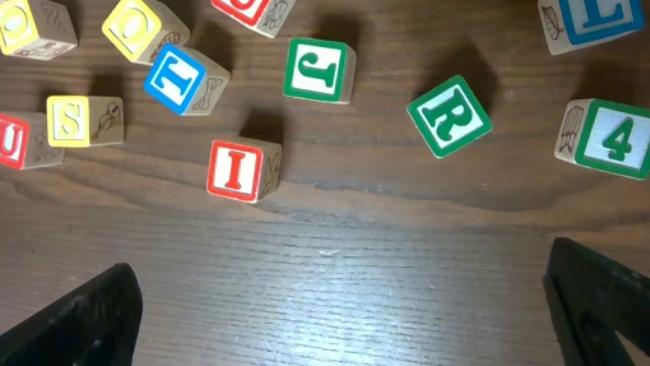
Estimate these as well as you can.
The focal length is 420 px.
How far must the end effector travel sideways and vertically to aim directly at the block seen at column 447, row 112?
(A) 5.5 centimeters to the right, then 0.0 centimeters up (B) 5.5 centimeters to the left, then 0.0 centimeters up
(A) 5.5 centimeters to the right, then 0.0 centimeters up
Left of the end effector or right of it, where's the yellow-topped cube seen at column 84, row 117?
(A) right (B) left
(B) left
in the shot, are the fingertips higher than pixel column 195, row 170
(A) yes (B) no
(B) no
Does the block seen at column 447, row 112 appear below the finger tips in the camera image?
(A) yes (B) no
(B) no
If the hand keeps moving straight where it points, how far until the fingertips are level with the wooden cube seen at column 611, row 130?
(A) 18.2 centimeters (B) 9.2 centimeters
(B) 9.2 centimeters
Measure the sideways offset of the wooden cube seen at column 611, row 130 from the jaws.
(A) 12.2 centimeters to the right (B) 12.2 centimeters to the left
(A) 12.2 centimeters to the right
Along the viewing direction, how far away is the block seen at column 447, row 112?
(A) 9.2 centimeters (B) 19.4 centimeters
(B) 19.4 centimeters
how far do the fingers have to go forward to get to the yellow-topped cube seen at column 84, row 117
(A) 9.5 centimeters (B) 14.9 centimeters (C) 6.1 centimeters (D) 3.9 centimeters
(B) 14.9 centimeters
